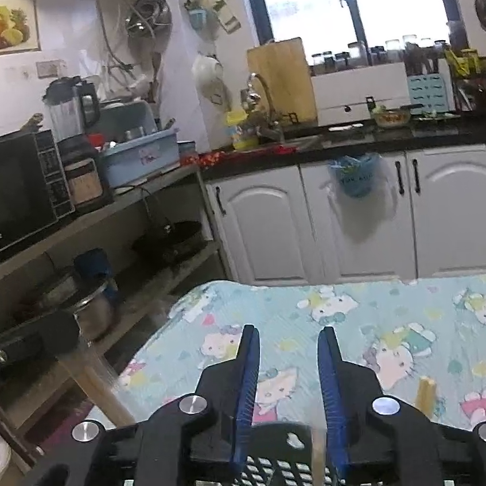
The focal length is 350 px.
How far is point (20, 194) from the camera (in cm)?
69.4
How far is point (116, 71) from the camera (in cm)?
139.2
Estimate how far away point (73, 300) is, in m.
0.89
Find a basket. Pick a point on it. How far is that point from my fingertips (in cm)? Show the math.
Where the fingertips would meet: pixel (290, 348), depth ≈ 12.9 cm
Basket: pixel (353, 173), depth ≈ 120.3 cm
Ahead = object depth - fingertip depth = 120.3 - 12.9 = 107.4 cm
Right of the fingertips ≈ 22.7 cm
Down from the fingertips ≈ -30.7 cm
Straight-line distance = √(ahead² + right² + down²) = √(107.4² + 22.7² + (-30.7)²) = 114.0 cm
